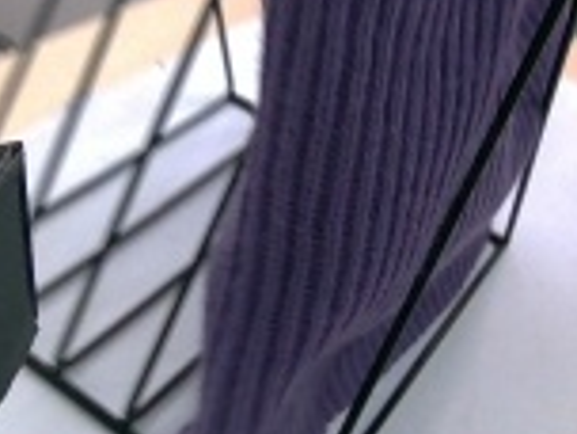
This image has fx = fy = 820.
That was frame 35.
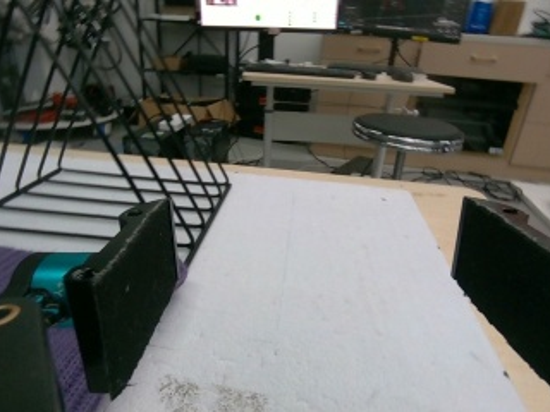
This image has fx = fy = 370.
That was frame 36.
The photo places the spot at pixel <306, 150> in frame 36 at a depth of 106.6 in.
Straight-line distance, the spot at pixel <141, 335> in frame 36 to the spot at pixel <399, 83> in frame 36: 59.0 in.
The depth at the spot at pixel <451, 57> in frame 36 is 83.4 in.
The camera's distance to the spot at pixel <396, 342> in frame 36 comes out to 8.1 in.
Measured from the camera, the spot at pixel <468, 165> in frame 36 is 94.0 in away.
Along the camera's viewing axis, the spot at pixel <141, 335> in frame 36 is 3.1 in out.
